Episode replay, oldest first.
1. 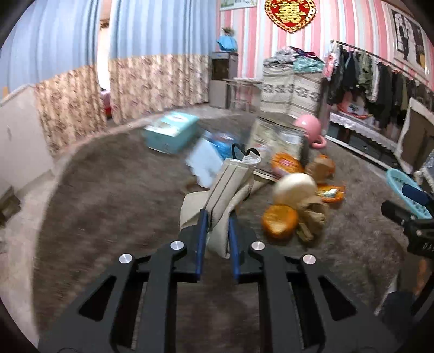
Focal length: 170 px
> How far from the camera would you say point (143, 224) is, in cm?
18.8 cm
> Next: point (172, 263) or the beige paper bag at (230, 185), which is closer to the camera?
point (172, 263)
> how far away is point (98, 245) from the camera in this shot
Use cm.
15.0 cm
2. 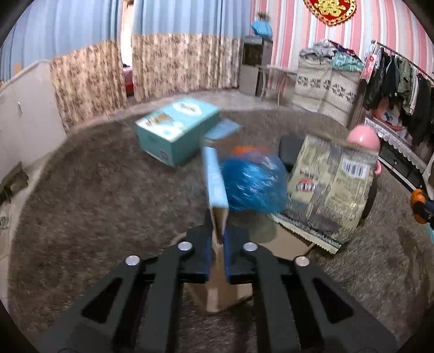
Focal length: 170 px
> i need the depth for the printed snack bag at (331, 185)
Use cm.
14.5 cm
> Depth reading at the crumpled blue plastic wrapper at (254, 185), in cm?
13.9 cm
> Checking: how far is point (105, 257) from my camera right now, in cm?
11.4 cm
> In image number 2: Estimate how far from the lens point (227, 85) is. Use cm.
257.3 cm
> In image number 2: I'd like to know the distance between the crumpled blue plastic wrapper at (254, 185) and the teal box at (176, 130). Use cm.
11.6 cm
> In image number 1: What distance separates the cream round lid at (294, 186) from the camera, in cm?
18.6 cm
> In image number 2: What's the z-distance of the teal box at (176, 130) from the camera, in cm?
19.4 cm
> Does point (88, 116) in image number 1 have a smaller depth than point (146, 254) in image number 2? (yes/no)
no
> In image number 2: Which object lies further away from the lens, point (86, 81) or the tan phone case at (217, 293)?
point (86, 81)
